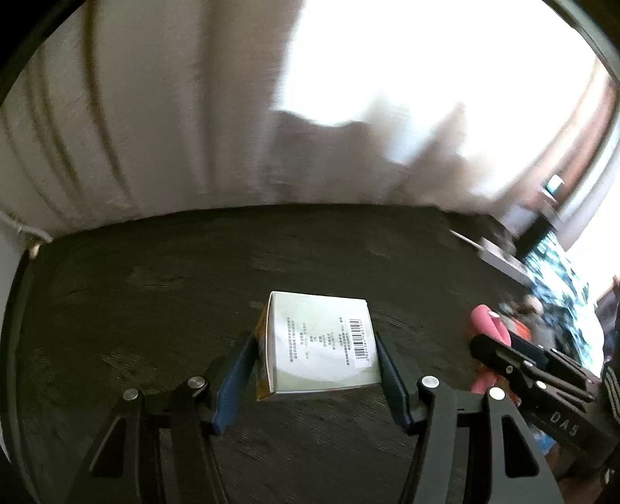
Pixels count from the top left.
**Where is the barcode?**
The barcode is on the pale box between the gripper fingers.

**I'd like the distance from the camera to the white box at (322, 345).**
It's about 3.5 inches away.

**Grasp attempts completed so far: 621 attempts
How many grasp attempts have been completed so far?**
621 grasp attempts have been completed so far.

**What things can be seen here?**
A pale printed box, black gripper fingers, a dark surface, light curtains, a white power strip, a pink object and part of a black mechanical arm are in view.

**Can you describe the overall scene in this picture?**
A small, pale box with printed text and a barcode sits between the fingers of a black gripper, above a dark, flat surface. Light curtains hang behind it with bright light coming through, and assorted items, including something pink and a power strip, are on the right. Part of another black mechanical arm is visible at the right edge.

